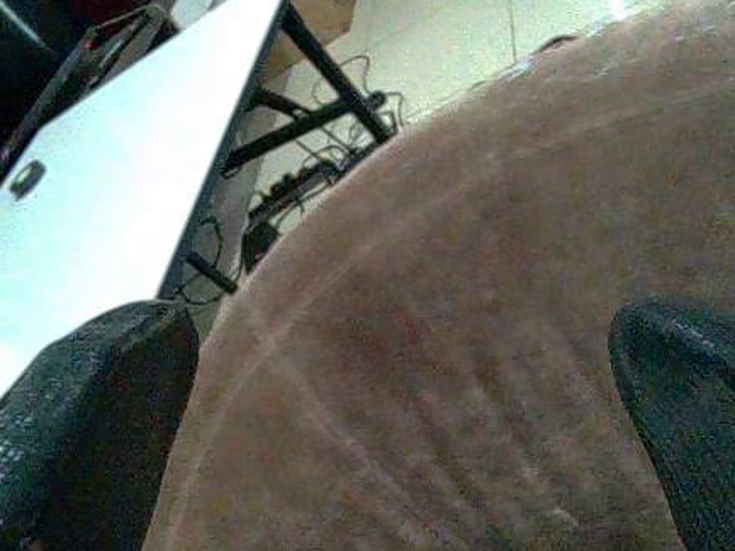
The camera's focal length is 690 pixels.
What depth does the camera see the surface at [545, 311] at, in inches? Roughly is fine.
It's about 16 inches away.
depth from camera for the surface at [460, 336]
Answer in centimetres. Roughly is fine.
43 centimetres from the camera.
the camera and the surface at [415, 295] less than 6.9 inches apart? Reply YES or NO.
NO.
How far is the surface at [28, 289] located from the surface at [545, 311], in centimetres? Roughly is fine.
It's about 66 centimetres.
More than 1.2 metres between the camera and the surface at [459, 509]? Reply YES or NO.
NO.
